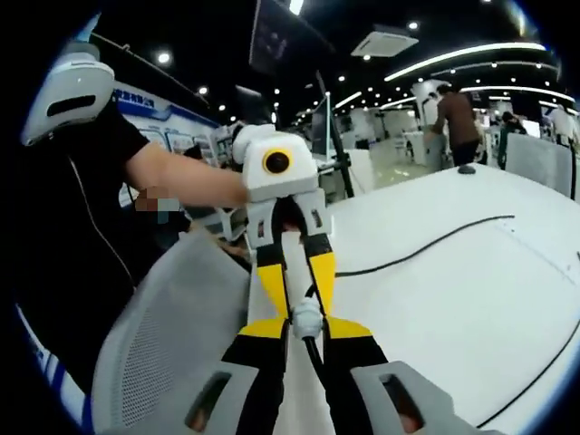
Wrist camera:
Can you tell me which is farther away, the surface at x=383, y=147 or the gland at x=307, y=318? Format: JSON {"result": "surface at x=383, y=147"}
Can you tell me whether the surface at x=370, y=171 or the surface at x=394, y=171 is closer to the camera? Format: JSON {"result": "surface at x=370, y=171"}
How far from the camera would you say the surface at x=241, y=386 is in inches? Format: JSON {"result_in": 1.8}
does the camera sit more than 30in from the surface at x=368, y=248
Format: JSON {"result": false}
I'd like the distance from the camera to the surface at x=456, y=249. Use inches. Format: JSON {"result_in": 11.0}
